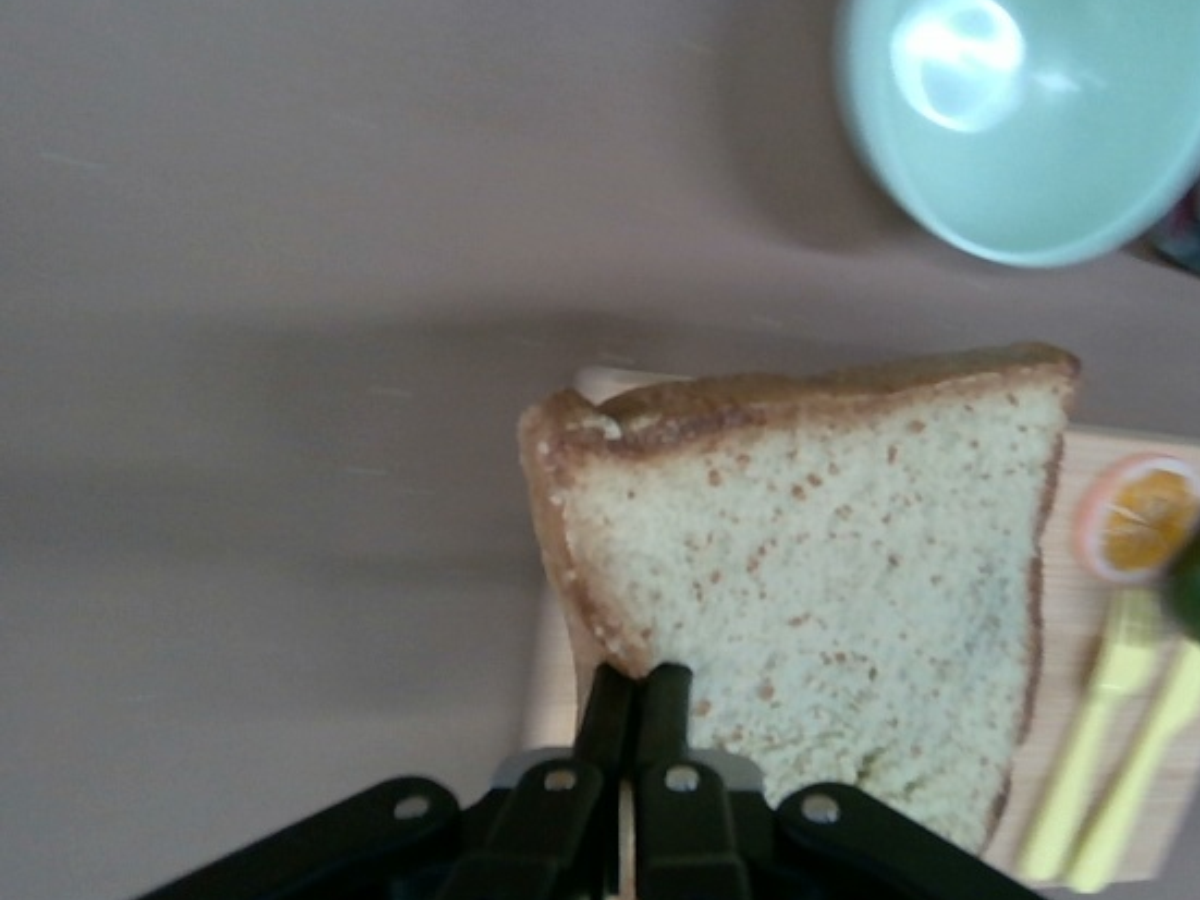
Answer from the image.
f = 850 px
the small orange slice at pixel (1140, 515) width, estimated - 5.8 cm
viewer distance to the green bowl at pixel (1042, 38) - 27.4 cm
